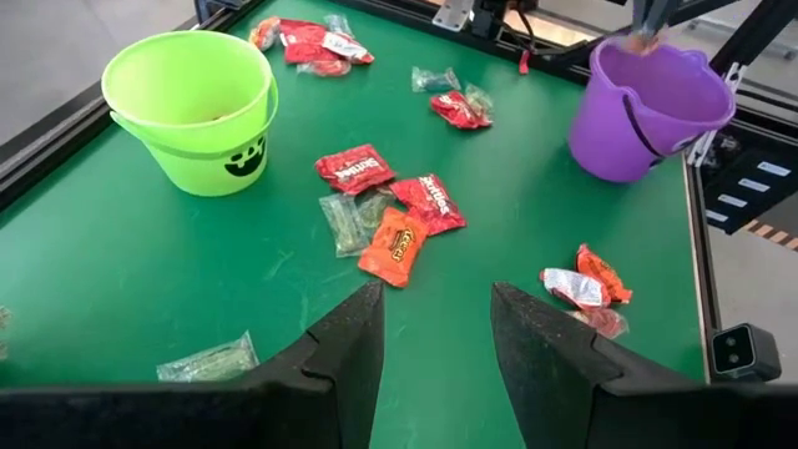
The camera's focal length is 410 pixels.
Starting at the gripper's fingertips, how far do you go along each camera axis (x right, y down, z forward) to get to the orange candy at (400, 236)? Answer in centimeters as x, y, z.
(-1.2, -1.1, 32.1)
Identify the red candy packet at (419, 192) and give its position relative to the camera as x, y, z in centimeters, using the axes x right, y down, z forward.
(2.0, -4.2, 47.2)
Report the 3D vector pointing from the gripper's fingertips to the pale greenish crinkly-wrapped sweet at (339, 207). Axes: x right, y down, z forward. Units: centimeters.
(-7.9, -4.2, 33.3)
